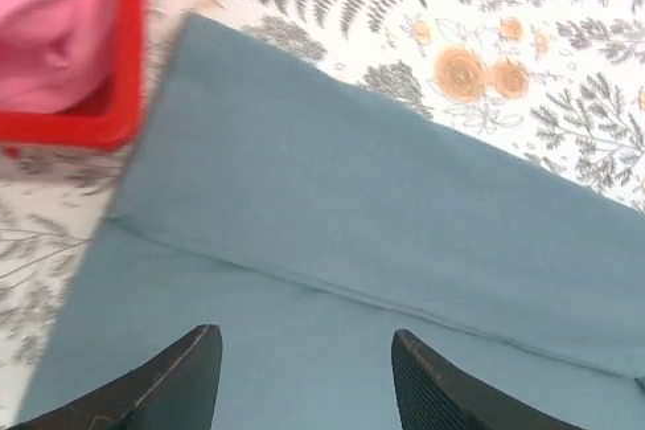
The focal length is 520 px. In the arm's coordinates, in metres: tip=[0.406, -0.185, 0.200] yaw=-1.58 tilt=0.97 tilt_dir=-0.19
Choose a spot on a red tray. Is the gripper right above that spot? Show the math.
Red tray: at (27, 125)
Where the gripper would land: (232, 326)
Error right in the picture ≈ -0.104 m
Error up in the picture ≈ 0.092 m
Picture right, in the arm's axes = (cos(yaw), sin(yaw)) = (cos(-1.58), sin(-1.58)) = (-0.009, -1.000)
Picture up, in the arm's axes = (-sin(yaw), cos(yaw)) = (1.000, -0.009)
Move = error right × picture right + error up × picture up = -0.104 × (-0.009, -1.000) + 0.092 × (1.000, -0.009) = (0.093, 0.103) m
Target = tip + move = (0.406, -0.185) + (0.093, 0.103) = (0.499, -0.082) m
Distance to move = √(0.093² + 0.103²) = 0.139 m
Lined up (within 0.02 m)? 0.139 ≥ 0.02, so no
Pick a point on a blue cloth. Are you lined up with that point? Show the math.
Blue cloth: at (423, 220)
Where the gripper would land: (232, 326)
Error right in the picture ≈ 0.130 m
Error up in the picture ≈ 0.073 m
Picture right, in the arm's axes = (cos(yaw), sin(yaw)) = (cos(-1.58), sin(-1.58)) = (-0.009, -1.000)
Picture up, in the arm's axes = (-sin(yaw), cos(yaw)) = (1.000, -0.009)
Move = error right × picture right + error up × picture up = 0.130 × (-0.009, -1.000) + 0.073 × (1.000, -0.009) = (0.072, -0.131) m
Target = tip + move = (0.406, -0.185) + (0.072, -0.131) = (0.478, -0.316) m
Distance to move = √(0.072² + (-0.131)²) = 0.149 m
Lined up (within 0.02 m)? 0.149 ≥ 0.02, so no
